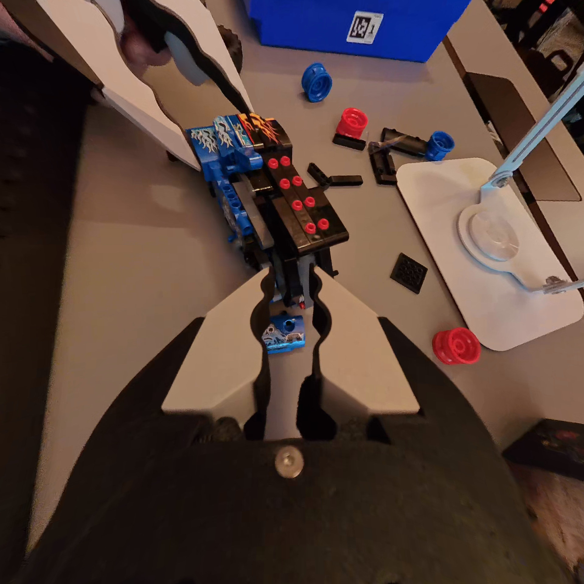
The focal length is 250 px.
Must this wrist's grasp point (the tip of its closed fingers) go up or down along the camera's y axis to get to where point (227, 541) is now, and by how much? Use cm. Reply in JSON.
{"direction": "down", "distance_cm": 5.5}

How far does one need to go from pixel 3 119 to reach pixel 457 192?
43.4 centimetres

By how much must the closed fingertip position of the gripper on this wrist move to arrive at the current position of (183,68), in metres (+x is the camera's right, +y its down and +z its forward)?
(-0.088, -0.165, 0.045)

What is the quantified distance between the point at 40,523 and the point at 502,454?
0.320 meters

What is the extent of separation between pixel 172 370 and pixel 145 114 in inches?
6.66

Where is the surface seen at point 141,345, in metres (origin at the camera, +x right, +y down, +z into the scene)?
(-0.108, 0.038, 0.175)

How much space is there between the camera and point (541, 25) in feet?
4.980

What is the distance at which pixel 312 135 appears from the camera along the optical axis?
0.282 meters

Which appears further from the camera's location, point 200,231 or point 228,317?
point 200,231

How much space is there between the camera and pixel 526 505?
184 millimetres

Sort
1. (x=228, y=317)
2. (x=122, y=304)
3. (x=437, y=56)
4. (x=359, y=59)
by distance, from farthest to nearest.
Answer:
(x=437, y=56), (x=359, y=59), (x=122, y=304), (x=228, y=317)

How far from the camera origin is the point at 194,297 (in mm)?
195

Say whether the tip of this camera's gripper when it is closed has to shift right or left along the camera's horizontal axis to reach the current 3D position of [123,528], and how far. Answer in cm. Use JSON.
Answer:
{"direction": "left", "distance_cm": 2.9}

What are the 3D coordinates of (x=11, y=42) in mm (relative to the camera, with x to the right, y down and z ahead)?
(-243, -216, 213)

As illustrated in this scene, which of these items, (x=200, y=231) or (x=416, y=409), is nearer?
(x=416, y=409)

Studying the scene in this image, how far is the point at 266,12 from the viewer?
28.3cm

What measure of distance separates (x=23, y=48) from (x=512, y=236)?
51.1 cm

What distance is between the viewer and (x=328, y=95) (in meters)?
0.311

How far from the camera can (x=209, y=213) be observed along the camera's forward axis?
222 mm

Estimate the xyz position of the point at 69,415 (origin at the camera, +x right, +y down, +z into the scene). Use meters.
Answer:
(-0.139, 0.078, 0.154)

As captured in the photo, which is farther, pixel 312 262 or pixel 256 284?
pixel 312 262

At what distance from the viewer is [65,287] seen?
177mm

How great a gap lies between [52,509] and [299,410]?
0.499 feet

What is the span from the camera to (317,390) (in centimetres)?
7.8

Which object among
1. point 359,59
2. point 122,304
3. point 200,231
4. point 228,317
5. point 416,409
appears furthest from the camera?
point 359,59

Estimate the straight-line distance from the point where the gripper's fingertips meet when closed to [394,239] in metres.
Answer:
0.154

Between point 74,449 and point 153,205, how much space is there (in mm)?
182
